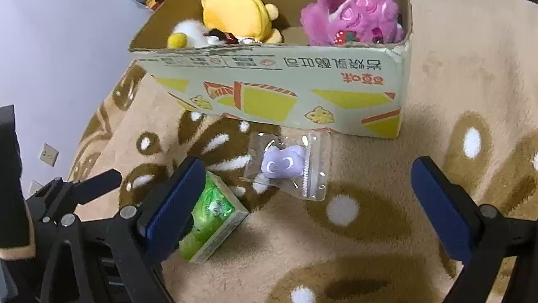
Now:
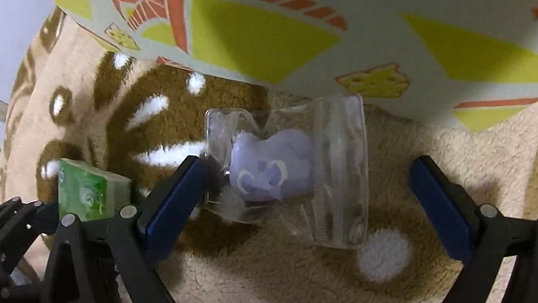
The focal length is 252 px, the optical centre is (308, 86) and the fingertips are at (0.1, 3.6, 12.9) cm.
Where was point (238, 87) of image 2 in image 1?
[265, 126]
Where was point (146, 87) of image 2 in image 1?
[214, 130]
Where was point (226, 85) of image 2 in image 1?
[259, 126]
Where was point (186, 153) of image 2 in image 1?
[240, 161]
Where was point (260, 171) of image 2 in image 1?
[279, 161]
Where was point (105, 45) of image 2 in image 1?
[186, 107]
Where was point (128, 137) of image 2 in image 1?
[203, 157]
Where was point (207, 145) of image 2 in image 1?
[251, 156]
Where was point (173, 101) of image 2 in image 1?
[231, 136]
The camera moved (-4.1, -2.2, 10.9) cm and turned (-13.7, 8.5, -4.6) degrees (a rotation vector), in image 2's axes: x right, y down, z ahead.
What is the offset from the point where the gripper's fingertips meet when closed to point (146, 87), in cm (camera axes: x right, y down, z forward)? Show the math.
Match in image 1: (214, 130)
Lens distortion: too large to triangulate
Depth by eye ≈ 12.5 cm
Right of the camera ≈ -9.5 cm
Down from the camera ≈ 0.0 cm
Offset = (right, down, depth) - fingertips = (-9.5, 0.0, 12.5) - (0.1, 3.6, 12.9) = (-9.6, -3.6, -0.4) cm
Between the fingers? no
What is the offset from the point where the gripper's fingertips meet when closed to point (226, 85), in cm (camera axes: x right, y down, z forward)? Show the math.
Match in image 1: (259, 126)
Lens distortion: too large to triangulate
Depth by eye ≈ 12.0 cm
Right of the camera ≈ -4.1 cm
Down from the camera ≈ -0.1 cm
Offset = (right, down, depth) - fingertips = (-4.1, -0.1, 12.0) - (0.1, 3.6, 12.9) = (-4.2, -3.7, -0.9) cm
Between the fingers? no
